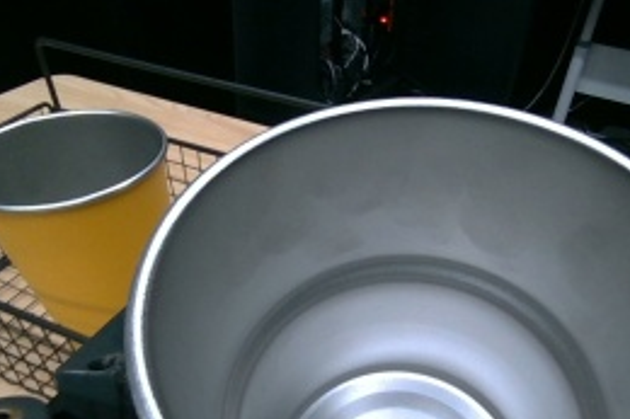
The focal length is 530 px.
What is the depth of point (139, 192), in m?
0.213
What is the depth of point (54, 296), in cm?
23.2
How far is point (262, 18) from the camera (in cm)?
159.3
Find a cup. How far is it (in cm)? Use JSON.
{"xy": [59, 180], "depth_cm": 26.2}
